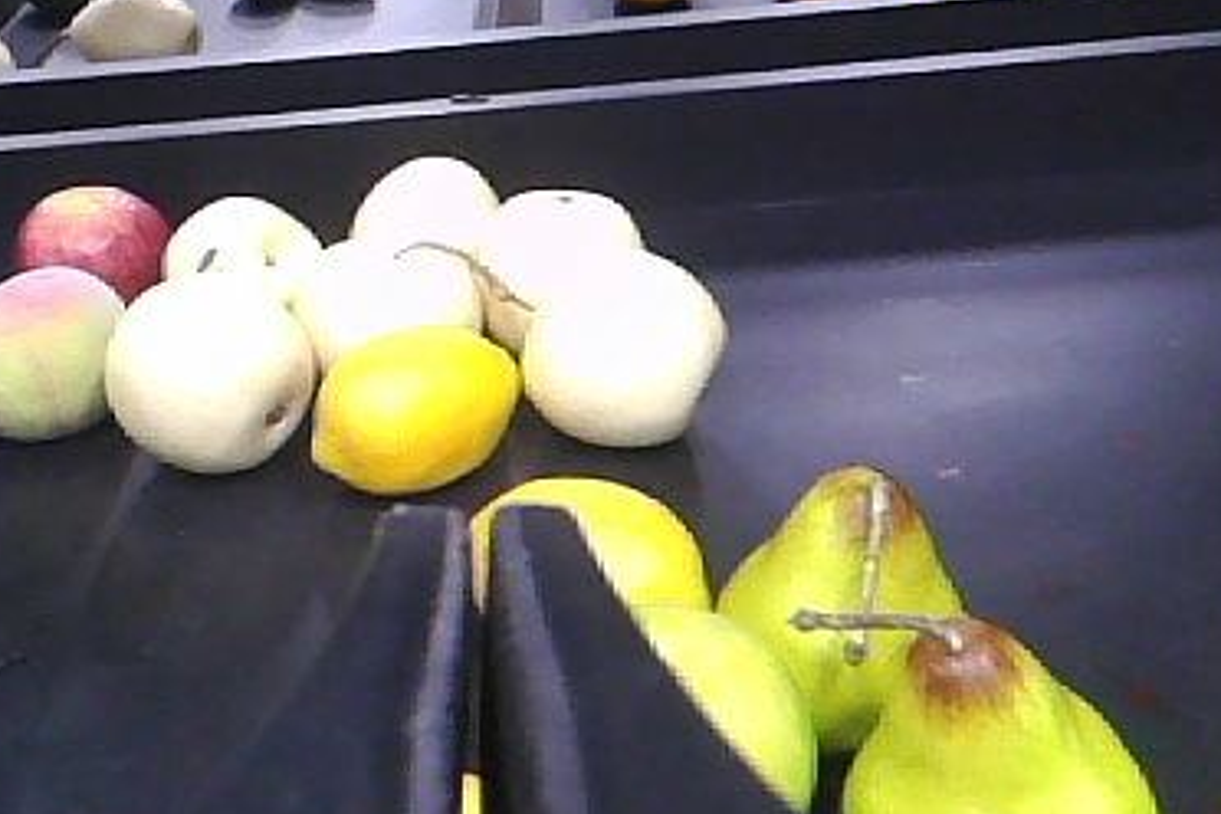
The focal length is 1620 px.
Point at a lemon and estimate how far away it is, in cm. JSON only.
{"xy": [418, 402], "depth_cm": 63.4}
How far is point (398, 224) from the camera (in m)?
0.763
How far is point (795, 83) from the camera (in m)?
0.875
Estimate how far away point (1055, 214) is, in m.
0.850
